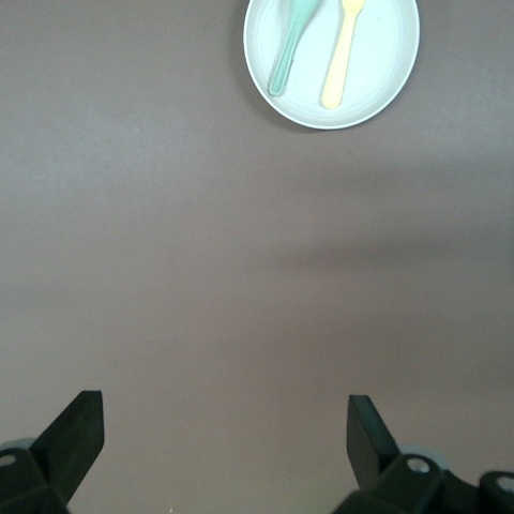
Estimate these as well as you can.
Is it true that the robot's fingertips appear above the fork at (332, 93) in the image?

No.

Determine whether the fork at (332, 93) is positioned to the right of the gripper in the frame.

Yes.

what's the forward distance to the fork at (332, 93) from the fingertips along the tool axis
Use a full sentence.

Along the gripper's pointing direction, the fork at (332, 93) lies ahead of the fingertips by 35.5 cm.

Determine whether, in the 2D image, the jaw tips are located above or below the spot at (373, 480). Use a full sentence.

The jaw tips appear above the spot at (373, 480) in the 2D image.

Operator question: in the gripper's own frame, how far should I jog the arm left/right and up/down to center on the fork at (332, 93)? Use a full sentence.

In the gripper's frame, pointing the fingers straight at the fork at (332, 93) calls for a shift of 10.7 cm to the right and 23.4 cm up.

